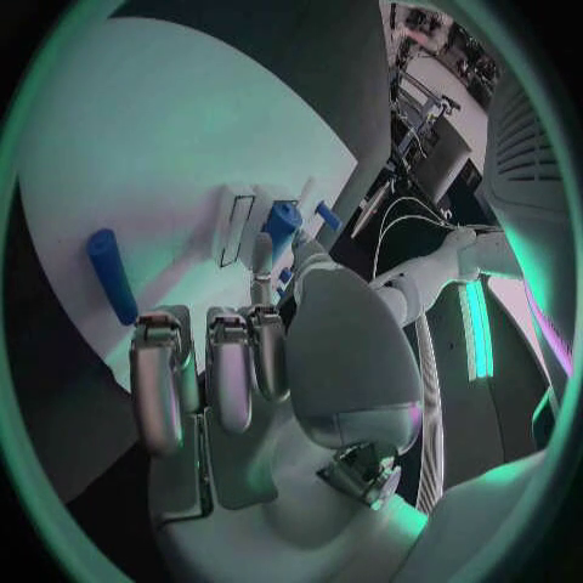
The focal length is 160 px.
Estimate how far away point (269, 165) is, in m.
0.113
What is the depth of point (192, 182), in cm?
7.5
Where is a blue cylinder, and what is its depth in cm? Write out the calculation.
Location: (284, 219)
Edge pixels: (266, 223), (292, 238)
Apparent size = √((292 - 266)² + (238 - 223)²) = 30 px
Actual size ≈ 2.3 cm
Distance = focal length × actual size / apparent size = 160 × 2.3 / 30 = 12.3 cm
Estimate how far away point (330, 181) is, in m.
0.219
